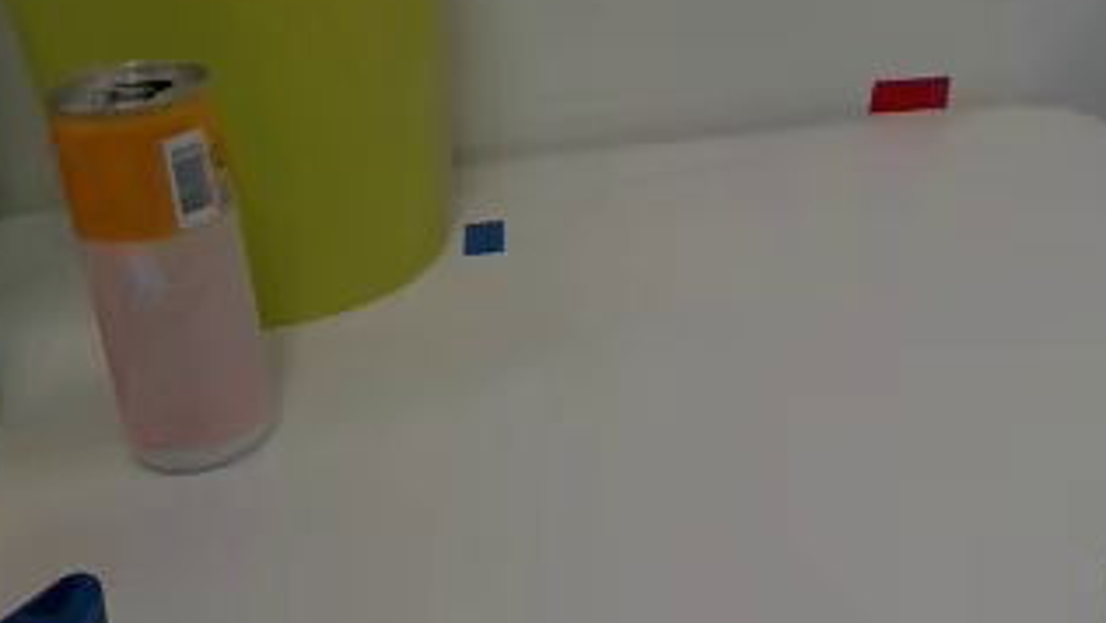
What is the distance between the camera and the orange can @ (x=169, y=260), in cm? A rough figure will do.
Its depth is about 44 centimetres.

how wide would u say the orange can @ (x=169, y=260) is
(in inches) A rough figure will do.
Maybe 2 inches.

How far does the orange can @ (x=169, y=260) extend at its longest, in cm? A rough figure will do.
Around 14 centimetres long.

